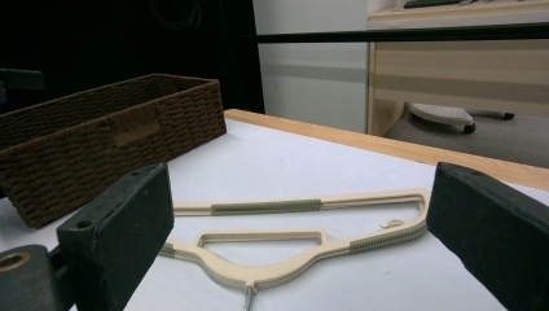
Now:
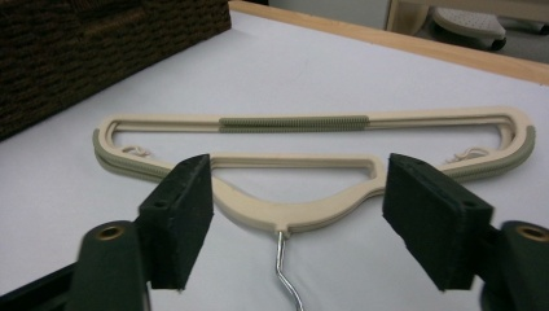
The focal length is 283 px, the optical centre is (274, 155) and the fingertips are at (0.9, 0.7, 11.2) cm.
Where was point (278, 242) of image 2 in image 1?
[247, 296]
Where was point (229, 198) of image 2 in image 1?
[213, 264]
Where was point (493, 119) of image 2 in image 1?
[412, 198]
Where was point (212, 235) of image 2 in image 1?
[200, 293]
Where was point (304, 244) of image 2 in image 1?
[268, 297]
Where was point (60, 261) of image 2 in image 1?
out of view
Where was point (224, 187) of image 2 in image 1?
[211, 256]
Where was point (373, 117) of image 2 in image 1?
[325, 200]
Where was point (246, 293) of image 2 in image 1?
out of view
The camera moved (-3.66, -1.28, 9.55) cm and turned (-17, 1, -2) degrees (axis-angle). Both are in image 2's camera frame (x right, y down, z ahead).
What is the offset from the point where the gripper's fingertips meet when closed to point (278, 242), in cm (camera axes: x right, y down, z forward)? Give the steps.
Same point in image 1: (247, 296)
Lens distortion: small
Corrected for the turn = (247, 296) rotated by (17, -1, 2) degrees = (242, 201)
Shift in y = 201 - 242 = -41 px
Pixels from centre = 201 - 155 = 46 px
Depth = (focal length * move down - pixels from centre * move ahead) / shift = (283 * (-1.28) - 46 * 9.55) / (-41) = (-362.24 - 439.3) / (-41) = -801.54 / (-41) = 19.5 cm
Right of the camera = (x - centre x) * depth / focal length = (278 - 274) * 19.5 / 283 = 0.3 cm
Down from the camera = (y - centre y) * depth / focal length = (242 - 155) * 19.5 / 283 = 6.0 cm
From the fingertips = (right, down, depth) - fingertips = (0.3, 6.0, 19.5) - (0.9, 0.7, 11.2) = (-0.6, 5.3, 8.3) cm
If I closed now, would that point be between the fingertips? no
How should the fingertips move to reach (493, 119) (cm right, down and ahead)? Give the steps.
Same point in image 1: (412, 198)
Lens distortion: small
Corrected for the turn = (412, 198) rotated by (17, -1, 2) degrees = (405, 118)
Shift in x = 405 - 493 = -88 px
Pixels from centre = 405 - 274 = 131 px
Depth = (focal length * move right - pixels from centre * move ahead) / shift = (283 * (-3.66) - 131 * 9.55) / (-88) = (-1035.78 - 1251.05) / (-88) = -2286.83 / (-88) = 26.0 cm
Right of the camera: about 20.5 cm
Down from the camera: about -3.3 cm
From the fingertips = (right, down, depth) - fingertips = (20.5, -3.3, 26.0) - (0.9, 0.7, 11.2) = (19.6, -4.0, 14.8) cm
If I closed now, would that point be between the fingertips? no
